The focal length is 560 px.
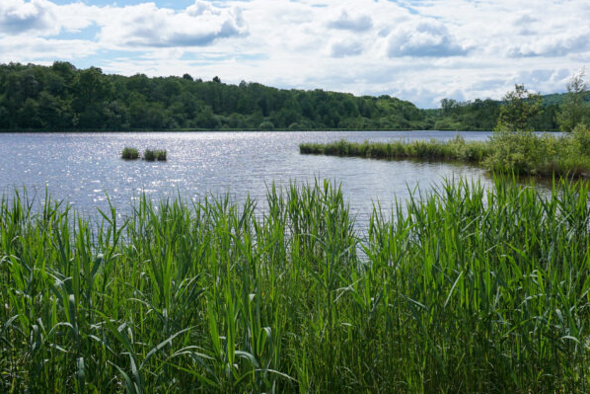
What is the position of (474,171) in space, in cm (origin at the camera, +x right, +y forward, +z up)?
(1021, 3157, 149)

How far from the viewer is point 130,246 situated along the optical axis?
19.6 feet

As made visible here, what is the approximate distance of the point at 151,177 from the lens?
30.3 m

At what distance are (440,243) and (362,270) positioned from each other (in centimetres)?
92

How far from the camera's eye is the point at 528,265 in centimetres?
522

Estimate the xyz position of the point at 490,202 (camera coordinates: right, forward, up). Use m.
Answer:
(2.16, 6.13, -0.06)

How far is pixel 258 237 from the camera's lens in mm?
6075

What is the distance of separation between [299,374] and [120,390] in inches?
51.3

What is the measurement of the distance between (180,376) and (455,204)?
3956 mm

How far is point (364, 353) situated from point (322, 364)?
0.35m

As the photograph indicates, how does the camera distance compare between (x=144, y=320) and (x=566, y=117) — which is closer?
(x=144, y=320)

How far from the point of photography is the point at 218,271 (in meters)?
4.56

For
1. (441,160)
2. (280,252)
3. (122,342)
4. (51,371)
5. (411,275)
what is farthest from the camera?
(441,160)

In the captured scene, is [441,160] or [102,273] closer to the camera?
[102,273]

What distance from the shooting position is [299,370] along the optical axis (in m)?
3.78

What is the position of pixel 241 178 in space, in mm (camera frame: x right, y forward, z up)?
(-2677, 28169, 982)

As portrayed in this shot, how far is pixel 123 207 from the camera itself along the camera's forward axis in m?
17.5

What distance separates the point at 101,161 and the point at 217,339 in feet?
136

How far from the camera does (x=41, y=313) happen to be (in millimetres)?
4189

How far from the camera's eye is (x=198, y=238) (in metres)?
6.19

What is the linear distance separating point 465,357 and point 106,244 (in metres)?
3.47

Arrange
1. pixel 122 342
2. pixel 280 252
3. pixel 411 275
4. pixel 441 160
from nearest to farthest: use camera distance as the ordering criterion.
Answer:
1. pixel 122 342
2. pixel 411 275
3. pixel 280 252
4. pixel 441 160
